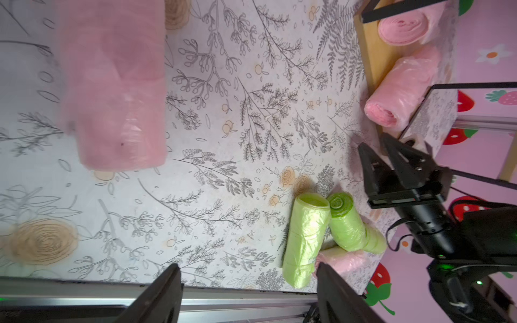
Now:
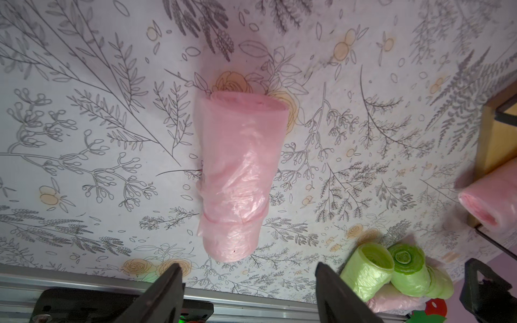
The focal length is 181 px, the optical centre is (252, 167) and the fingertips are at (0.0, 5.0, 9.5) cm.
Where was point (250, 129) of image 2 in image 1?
out of view
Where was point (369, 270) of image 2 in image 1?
[309, 213]
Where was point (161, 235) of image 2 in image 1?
[6, 167]
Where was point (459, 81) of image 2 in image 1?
[327, 14]
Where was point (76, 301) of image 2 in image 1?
out of view
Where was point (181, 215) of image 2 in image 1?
[43, 129]
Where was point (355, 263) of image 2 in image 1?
[297, 214]
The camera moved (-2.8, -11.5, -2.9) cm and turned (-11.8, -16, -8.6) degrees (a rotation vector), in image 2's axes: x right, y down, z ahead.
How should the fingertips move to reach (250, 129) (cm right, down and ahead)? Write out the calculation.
Match in image 1: out of view, so can't triangulate
Depth ≈ 10.4 cm
Right of the camera ≈ -0.1 cm
Down from the camera ≈ -2.0 cm
Offset = (right, down, depth) − fingertips = (-0.1, -2.0, 10.4) − (0.0, 5.0, 9.5) = (-0.1, -7.0, 0.9) cm
Would closing now pinch that exact spot? no
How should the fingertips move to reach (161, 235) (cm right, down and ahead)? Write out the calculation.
Match in image 1: (6, 167)
Lens distortion: small
With the camera's turn undone = (6, 167) rotated by (11.8, 16, 8.6) degrees = (111, 108)
Disparity in y = 108 − 235 = -127 px
Pixels from centre = 108 − 167 = -59 px
Depth = (focal length × move down − pixels from centre × move ahead) / disparity = (181 × (-11.5) − (-59) × (-2.9)) / (-127) = (-2081.5 − 171.1) / (-127) = -2252.6 / (-127) = 17.7 cm
Right of the camera ≈ -8.9 cm
Down from the camera ≈ 6.2 cm
Offset = (right, down, depth) − fingertips = (-8.9, 6.2, 17.7) − (0.0, 5.0, 9.5) = (-8.9, 1.2, 8.2) cm
Would closing now pinch that exact spot? no
